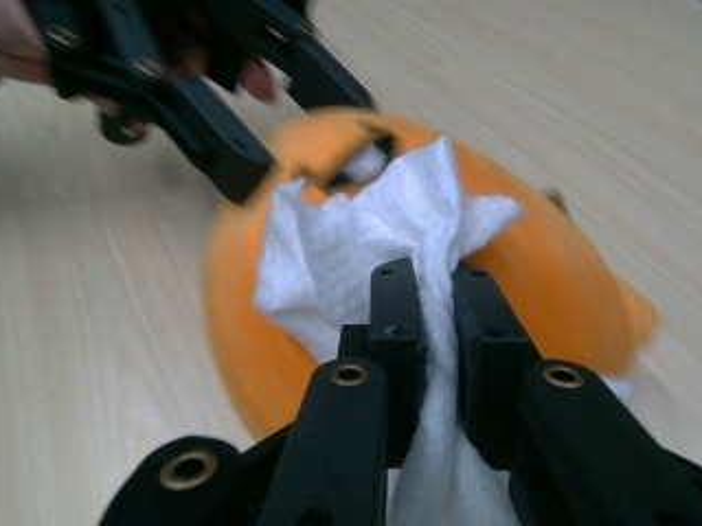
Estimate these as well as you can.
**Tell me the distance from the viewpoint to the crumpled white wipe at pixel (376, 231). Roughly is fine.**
11 centimeters

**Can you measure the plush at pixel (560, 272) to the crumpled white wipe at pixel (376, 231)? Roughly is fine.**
5 centimeters

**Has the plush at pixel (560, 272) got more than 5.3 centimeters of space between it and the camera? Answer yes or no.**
Yes

